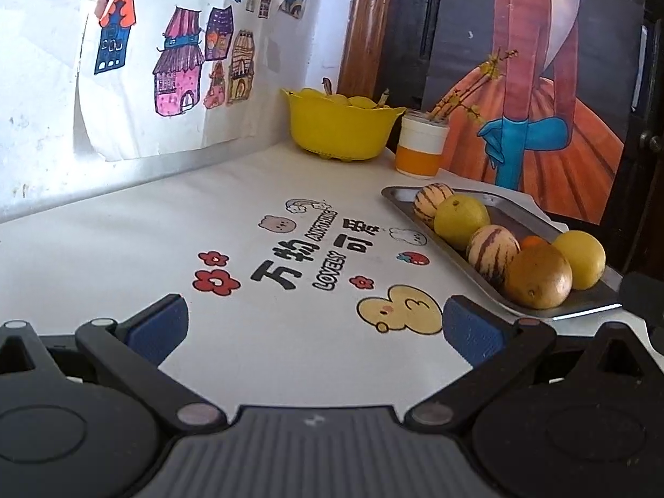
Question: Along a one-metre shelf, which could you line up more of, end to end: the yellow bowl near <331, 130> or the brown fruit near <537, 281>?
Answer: The brown fruit.

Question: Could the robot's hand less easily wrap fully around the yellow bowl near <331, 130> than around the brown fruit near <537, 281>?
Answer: Yes.

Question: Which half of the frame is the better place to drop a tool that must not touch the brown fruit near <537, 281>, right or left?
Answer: Left.

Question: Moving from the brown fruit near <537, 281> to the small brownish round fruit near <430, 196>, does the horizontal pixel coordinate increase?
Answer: No.

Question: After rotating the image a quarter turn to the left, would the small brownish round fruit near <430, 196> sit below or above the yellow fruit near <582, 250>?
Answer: Below.

